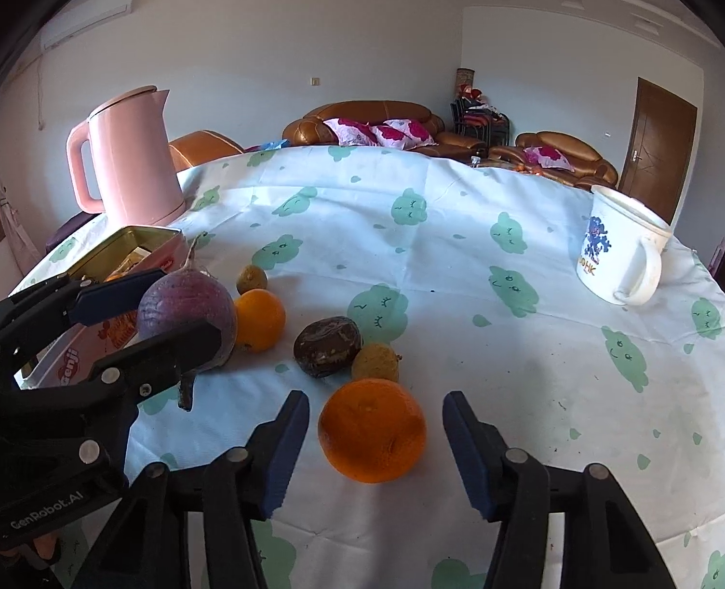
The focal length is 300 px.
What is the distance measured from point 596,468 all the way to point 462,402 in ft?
0.186

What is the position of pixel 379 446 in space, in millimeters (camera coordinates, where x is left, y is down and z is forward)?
(-6, 57, 101)

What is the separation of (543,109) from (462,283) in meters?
4.277

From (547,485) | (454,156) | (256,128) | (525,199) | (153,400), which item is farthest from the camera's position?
(454,156)

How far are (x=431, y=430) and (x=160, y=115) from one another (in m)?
0.516

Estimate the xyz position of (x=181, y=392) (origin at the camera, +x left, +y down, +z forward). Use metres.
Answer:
(0.085, 0.043, 0.113)

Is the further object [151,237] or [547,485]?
[151,237]

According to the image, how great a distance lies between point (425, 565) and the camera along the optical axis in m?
0.082

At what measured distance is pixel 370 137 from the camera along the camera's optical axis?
7.498 ft

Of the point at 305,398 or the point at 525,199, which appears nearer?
the point at 305,398

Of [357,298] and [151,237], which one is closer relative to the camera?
[357,298]

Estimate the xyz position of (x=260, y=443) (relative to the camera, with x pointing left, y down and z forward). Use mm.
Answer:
(32, 45, 79)

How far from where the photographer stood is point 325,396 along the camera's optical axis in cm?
15.5

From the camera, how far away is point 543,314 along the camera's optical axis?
20.4 cm

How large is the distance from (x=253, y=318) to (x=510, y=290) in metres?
0.197

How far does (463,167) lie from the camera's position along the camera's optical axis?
0.351 meters

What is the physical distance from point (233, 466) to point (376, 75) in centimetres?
368.0

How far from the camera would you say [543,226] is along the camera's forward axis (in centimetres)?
30.1

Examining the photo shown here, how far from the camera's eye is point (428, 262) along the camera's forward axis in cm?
25.7

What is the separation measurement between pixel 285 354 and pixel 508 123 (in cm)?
439.7

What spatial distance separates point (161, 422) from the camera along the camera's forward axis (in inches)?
5.32

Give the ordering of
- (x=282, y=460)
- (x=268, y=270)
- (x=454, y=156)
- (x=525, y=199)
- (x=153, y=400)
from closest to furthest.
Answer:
(x=282, y=460) < (x=153, y=400) < (x=268, y=270) < (x=525, y=199) < (x=454, y=156)

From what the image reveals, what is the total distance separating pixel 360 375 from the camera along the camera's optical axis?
0.474 ft
